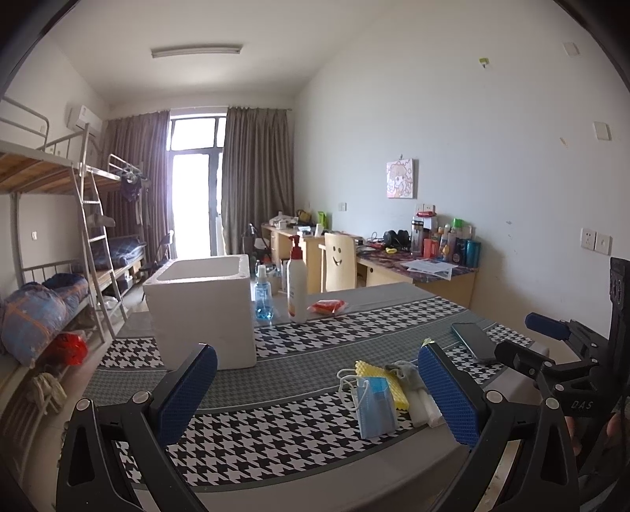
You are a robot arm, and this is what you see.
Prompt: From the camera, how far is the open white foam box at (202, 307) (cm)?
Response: 32.9 cm.

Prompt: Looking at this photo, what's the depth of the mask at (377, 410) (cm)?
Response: 23.0 cm.

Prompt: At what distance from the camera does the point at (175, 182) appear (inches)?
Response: 126.9 in.

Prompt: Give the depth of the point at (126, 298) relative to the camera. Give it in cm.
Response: 237.3 cm.

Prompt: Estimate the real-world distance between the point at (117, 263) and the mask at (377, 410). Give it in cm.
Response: 320.0 cm.

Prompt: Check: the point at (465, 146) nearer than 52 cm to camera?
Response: Nope.

